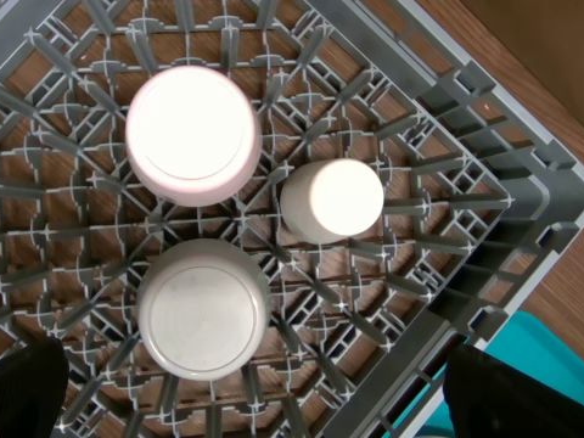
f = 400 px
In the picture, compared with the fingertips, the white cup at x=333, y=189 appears higher.
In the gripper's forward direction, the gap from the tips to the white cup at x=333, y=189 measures 7.9 in.
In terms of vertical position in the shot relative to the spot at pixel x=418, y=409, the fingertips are further up.
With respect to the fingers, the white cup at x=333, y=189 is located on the right.
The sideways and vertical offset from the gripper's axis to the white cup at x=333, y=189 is 2.2 in to the right and 1.4 in down.
